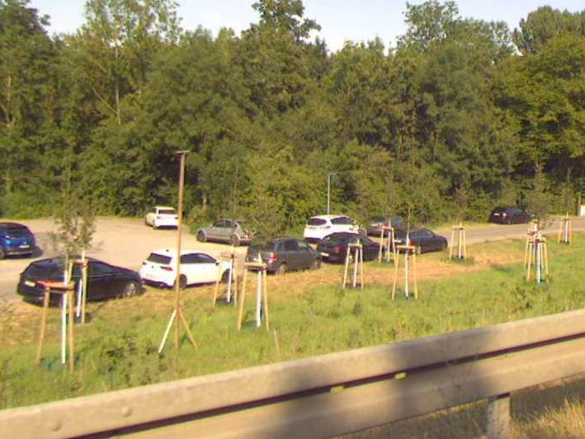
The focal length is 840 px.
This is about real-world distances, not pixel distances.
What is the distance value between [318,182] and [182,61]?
12.1 metres

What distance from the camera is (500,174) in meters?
68.2

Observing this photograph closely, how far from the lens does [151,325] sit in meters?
23.5

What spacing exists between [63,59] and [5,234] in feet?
80.7

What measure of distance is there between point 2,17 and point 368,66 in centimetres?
2644

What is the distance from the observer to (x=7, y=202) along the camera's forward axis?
63103mm

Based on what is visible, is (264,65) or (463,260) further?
(264,65)

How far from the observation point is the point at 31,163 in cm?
6372

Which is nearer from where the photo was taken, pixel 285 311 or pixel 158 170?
pixel 285 311

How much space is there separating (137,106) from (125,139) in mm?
2365

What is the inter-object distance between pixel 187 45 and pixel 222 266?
95.3 ft

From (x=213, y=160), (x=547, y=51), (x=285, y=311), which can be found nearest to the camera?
(x=285, y=311)

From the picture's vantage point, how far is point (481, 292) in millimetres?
29679

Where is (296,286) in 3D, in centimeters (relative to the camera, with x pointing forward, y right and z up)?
(3519, 20, -261)

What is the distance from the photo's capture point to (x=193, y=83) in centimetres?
5640

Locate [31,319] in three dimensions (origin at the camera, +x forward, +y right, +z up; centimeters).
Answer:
(2721, -798, -293)

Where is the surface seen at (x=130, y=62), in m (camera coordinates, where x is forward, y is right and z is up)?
(65.26, -12.20, 11.54)

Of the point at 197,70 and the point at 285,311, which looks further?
the point at 197,70

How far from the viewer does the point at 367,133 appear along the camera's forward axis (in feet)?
206

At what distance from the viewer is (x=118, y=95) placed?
67539mm

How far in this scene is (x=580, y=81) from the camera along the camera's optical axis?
7580 cm

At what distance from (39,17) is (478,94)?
3857cm

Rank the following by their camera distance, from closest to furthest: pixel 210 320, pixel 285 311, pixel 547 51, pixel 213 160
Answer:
pixel 210 320 → pixel 285 311 → pixel 213 160 → pixel 547 51
